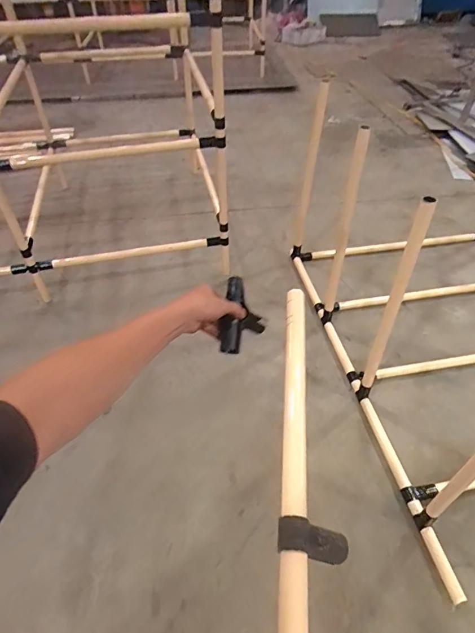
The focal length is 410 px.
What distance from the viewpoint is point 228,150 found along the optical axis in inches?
86.50

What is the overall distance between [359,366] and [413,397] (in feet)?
0.546

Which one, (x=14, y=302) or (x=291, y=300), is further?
(x=14, y=302)

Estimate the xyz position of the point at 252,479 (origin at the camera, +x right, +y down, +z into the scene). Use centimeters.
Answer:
(3.6, 39.9, 100.8)

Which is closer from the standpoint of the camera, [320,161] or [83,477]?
[83,477]

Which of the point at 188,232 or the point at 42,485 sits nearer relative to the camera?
the point at 42,485

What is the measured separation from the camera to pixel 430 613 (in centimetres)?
83.0

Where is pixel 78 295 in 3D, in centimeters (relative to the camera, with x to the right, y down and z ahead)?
(-59.2, -7.9, 153.3)

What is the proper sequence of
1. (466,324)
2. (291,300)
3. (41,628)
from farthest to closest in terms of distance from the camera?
(466,324) → (41,628) → (291,300)

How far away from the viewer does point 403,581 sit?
86.6 centimetres

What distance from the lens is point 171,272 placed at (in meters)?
1.613

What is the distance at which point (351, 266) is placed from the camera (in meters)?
1.611

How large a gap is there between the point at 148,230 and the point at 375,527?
4.452ft

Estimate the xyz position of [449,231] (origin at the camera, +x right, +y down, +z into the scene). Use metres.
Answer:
(0.902, -0.361, 1.753)

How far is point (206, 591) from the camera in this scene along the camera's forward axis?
2.754ft

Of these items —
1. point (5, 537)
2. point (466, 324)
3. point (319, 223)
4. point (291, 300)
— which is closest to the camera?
point (291, 300)

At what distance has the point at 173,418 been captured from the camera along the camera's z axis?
117.5cm

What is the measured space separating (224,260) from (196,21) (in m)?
0.783

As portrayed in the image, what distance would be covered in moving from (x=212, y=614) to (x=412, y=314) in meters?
1.050

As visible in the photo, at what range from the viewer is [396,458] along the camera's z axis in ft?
3.408

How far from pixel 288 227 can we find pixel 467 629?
144.8cm

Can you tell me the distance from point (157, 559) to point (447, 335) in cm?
106.7

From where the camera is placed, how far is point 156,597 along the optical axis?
32.99 inches
